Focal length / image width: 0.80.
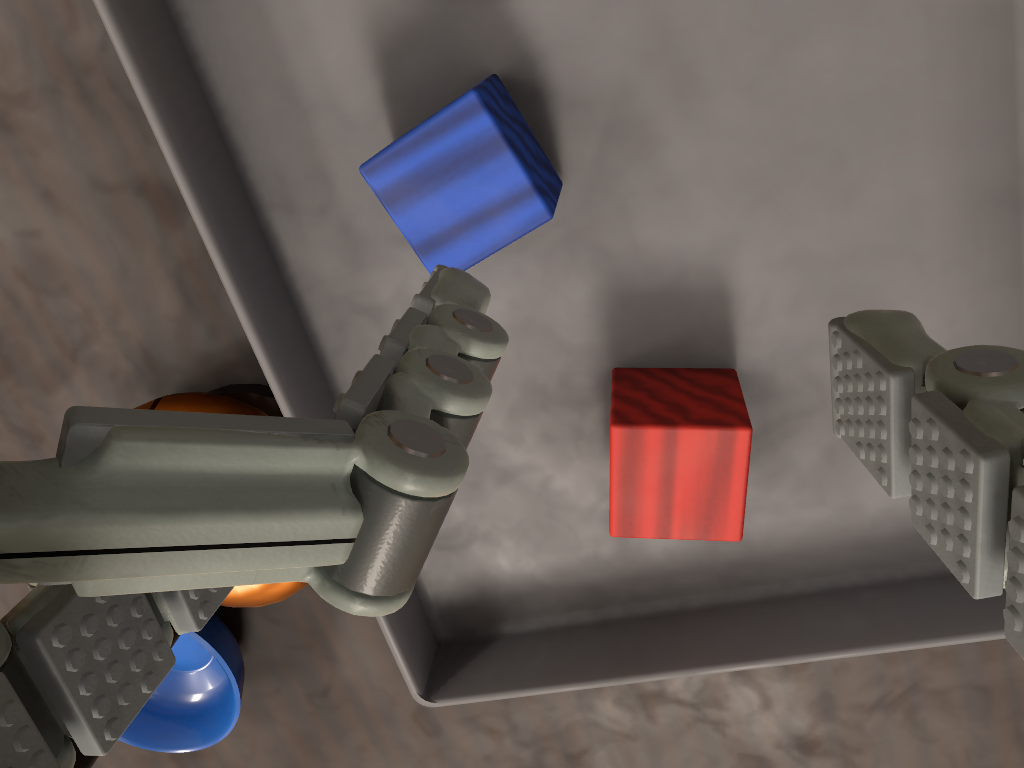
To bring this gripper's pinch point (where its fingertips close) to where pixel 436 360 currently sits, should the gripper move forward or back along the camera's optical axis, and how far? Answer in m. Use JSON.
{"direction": "back", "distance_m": 0.023}

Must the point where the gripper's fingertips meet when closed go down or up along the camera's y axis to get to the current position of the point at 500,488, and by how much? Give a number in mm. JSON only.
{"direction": "down", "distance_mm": 43}

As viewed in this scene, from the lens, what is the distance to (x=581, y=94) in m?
0.323

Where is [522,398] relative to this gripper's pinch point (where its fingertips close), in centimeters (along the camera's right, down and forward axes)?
(0.6, -0.2, 23.6)

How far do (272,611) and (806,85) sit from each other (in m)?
0.385

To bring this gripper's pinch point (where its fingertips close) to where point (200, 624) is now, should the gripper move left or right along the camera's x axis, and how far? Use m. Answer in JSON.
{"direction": "left", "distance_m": 0.049}

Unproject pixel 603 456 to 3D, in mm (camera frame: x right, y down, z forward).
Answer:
(44, 35, 394)

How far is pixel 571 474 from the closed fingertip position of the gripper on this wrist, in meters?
0.256

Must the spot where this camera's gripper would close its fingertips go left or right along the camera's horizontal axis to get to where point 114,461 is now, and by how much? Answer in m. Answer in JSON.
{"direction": "left", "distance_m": 0.039}

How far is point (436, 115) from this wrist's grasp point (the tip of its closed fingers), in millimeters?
169

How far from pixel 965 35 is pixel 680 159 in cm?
10.8

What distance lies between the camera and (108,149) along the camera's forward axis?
0.363m

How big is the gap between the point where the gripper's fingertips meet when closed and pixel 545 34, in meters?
0.219

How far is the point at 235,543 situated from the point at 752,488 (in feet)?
1.098

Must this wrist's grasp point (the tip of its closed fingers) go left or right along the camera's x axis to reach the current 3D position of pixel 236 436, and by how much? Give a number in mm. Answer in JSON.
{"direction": "left", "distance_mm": 29}

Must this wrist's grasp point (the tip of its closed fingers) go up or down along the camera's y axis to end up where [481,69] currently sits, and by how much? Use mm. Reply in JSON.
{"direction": "up", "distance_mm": 133}

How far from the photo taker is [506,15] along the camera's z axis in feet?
1.028

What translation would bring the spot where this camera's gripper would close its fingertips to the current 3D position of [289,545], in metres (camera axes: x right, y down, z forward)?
(-0.025, 0.010, -0.053)

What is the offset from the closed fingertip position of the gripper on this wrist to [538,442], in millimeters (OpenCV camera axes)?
(14, 19, 246)

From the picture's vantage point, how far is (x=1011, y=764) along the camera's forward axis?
0.457 meters
